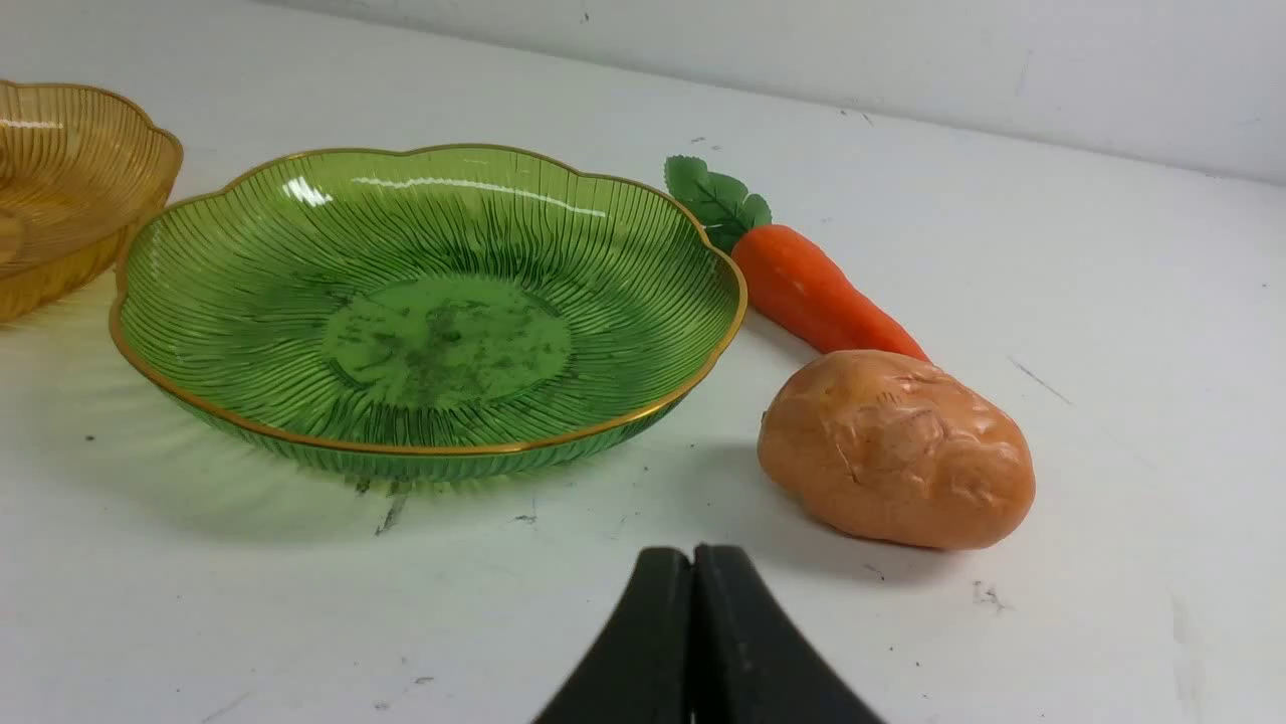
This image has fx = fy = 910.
> The green plate @ (x=430, y=313) remains still. In the picture, must the potato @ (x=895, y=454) travel down or up to get to it?
Up.
> In the image, going from the carrot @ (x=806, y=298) to the potato, is the direction up or down?
Down.
> Looking at this image, is the potato placed to the right or the left of the green plate @ (x=430, y=313)?
Right.
> right or left: where does the green plate @ (x=430, y=313) have to go to get to the carrot?
Right.
